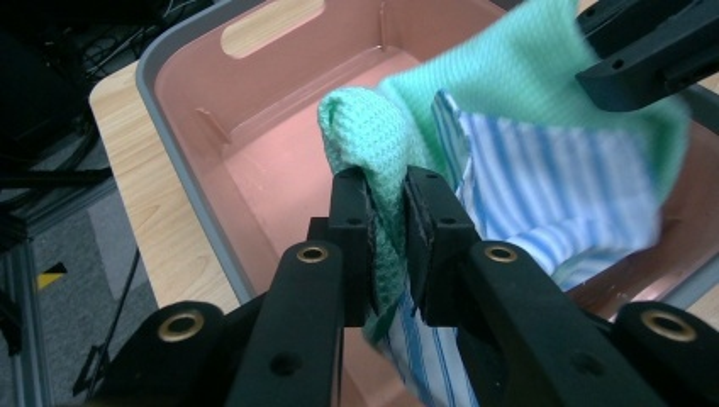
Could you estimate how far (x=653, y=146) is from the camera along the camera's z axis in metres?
0.134

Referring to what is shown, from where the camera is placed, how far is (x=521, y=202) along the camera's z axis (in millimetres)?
135

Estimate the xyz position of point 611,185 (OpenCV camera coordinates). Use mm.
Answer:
(95, -7, 137)

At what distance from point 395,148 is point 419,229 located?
0.99 inches

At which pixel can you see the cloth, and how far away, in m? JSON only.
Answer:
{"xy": [543, 160], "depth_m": 0.138}

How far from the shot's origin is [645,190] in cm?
13.6

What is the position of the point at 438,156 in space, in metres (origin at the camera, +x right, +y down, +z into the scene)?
(0.028, -0.017, 0.132)

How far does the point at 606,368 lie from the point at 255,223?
0.750 feet

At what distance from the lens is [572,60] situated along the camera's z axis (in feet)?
0.375

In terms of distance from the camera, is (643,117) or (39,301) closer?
(643,117)

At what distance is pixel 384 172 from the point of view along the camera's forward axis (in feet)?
0.300

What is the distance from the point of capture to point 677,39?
0.330ft

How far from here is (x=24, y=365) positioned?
988mm

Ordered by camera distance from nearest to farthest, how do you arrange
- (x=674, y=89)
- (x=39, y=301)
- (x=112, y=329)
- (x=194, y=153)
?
(x=674, y=89) < (x=194, y=153) < (x=112, y=329) < (x=39, y=301)

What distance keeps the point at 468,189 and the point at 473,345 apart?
62mm

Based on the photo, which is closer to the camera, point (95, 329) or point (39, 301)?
point (95, 329)

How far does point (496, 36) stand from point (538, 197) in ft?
0.198

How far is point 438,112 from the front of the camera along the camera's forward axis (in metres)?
0.131
